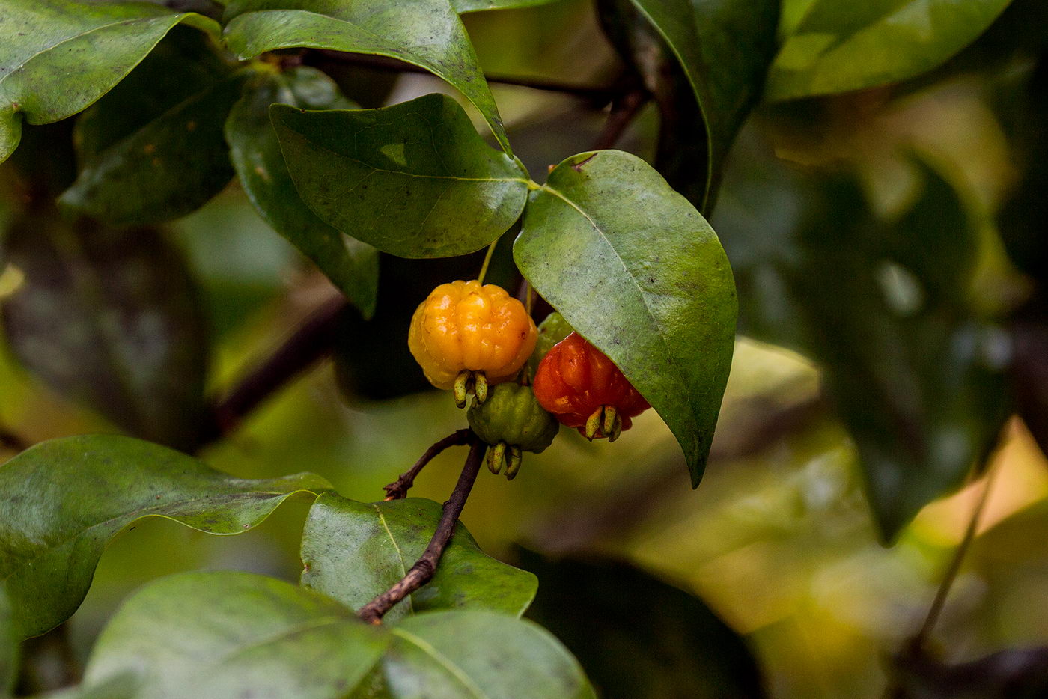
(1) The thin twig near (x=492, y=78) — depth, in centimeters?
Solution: 27.5 centimeters
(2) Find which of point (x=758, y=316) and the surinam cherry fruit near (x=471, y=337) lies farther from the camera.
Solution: point (x=758, y=316)
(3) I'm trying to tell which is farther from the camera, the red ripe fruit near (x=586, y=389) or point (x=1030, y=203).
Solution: point (x=1030, y=203)
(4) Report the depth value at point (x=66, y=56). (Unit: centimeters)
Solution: 21.8 centimeters
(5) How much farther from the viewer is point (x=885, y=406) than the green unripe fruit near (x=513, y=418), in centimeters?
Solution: 11.9 centimeters
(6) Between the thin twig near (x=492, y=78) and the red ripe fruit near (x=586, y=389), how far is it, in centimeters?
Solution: 8.3 centimeters
